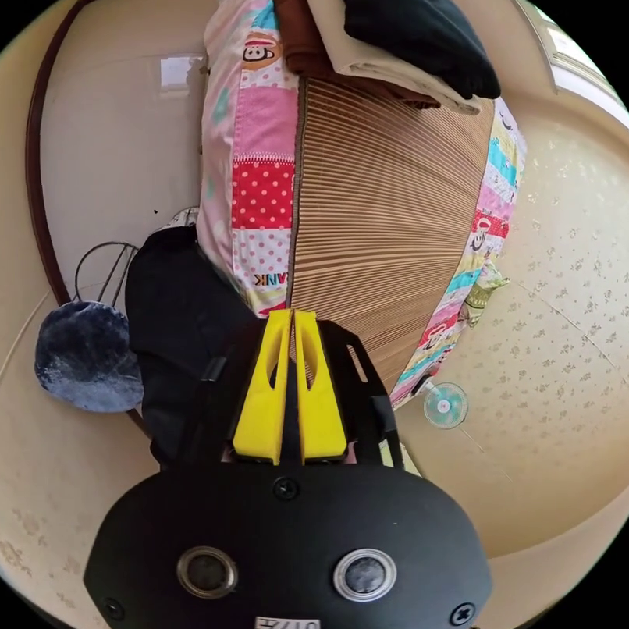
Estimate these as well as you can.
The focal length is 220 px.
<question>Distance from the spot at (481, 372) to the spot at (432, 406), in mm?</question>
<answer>Best guess: 474mm.</answer>
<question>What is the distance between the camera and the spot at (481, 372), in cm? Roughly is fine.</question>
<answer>The depth is 142cm.</answer>
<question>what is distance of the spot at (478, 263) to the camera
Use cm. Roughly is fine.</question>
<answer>I'd estimate 106cm.</answer>
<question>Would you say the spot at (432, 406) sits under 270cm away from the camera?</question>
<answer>yes</answer>
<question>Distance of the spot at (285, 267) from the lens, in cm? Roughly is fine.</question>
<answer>I'd say 41cm.</answer>
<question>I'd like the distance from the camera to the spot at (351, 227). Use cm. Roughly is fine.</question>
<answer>Roughly 45cm.</answer>
